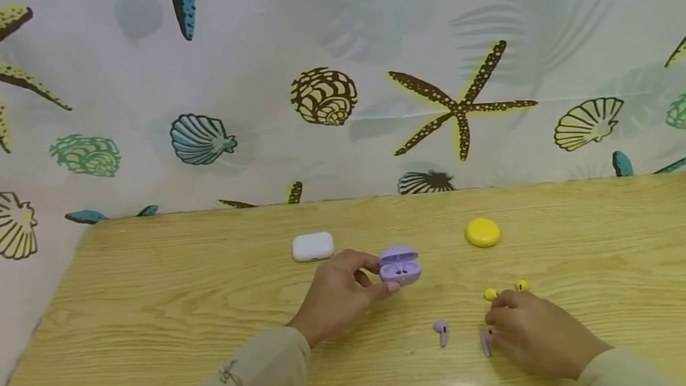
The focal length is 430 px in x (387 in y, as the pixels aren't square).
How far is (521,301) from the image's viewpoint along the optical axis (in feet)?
1.53

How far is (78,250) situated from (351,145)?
1.495 feet

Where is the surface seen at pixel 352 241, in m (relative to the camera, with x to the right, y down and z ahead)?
(0.015, 0.079, 0.648)

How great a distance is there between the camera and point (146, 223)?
71.8 centimetres

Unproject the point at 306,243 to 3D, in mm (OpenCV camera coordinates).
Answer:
(-50, 78, 635)

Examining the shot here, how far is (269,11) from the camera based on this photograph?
42.4 centimetres

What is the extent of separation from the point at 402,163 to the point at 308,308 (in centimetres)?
28.2

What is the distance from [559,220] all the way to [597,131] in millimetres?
154

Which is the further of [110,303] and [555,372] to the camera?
[110,303]

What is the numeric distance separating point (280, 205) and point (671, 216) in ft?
1.96

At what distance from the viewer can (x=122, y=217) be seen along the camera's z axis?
0.73 m

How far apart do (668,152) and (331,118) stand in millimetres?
524

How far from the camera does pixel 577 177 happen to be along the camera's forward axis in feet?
2.21

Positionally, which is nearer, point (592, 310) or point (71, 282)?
point (592, 310)

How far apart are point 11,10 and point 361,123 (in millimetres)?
394

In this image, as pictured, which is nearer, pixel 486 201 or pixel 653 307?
pixel 653 307

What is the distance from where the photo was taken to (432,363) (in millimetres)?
523

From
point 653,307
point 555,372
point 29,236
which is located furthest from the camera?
point 29,236

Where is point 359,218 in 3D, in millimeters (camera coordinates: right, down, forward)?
(26, 43, 681)

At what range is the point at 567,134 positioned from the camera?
59.4 centimetres

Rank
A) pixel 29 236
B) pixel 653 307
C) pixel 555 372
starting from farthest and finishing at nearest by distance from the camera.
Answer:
pixel 29 236 > pixel 653 307 > pixel 555 372

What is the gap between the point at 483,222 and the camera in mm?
616

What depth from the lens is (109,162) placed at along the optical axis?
0.64 metres
